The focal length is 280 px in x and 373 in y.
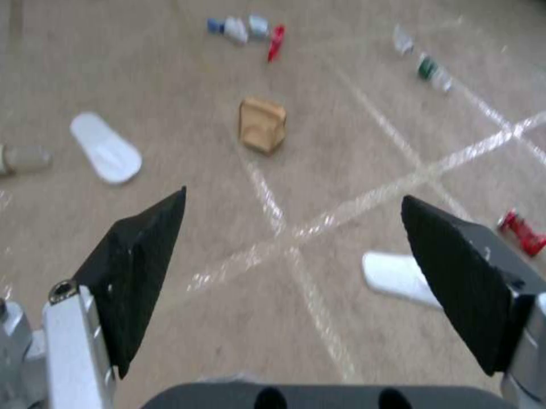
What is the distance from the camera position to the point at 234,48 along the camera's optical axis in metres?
1.185

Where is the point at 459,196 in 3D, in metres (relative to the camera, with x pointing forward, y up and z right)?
(0.896, 0.018, 0.602)

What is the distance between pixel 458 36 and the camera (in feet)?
5.142

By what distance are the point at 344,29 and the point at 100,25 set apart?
1.119m

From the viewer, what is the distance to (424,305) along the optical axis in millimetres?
686

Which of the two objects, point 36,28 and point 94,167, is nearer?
point 94,167

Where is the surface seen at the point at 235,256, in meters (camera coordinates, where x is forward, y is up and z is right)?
(0.679, -0.096, -0.092)

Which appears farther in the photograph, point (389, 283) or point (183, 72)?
point (183, 72)

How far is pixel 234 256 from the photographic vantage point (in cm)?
67.9

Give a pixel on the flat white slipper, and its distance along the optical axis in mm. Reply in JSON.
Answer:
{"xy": [398, 278], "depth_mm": 708}

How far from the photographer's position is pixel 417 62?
4.389ft

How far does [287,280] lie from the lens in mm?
665

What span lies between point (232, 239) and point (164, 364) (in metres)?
0.260

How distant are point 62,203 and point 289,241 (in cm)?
57.5

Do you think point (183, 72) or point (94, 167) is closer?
point (94, 167)

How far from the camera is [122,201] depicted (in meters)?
0.717

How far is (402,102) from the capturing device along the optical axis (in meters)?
1.141

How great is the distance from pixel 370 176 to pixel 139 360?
28.80 inches
